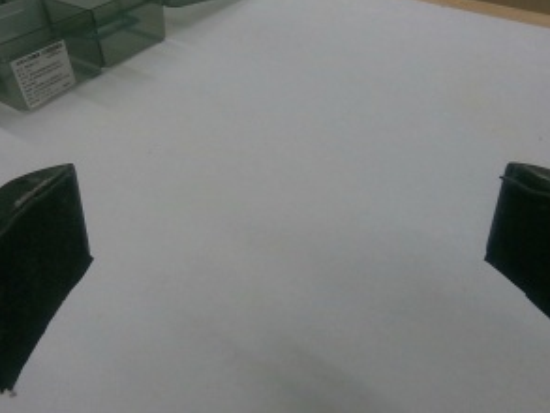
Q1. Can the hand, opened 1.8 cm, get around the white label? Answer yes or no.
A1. no

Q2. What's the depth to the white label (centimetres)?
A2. 22.9

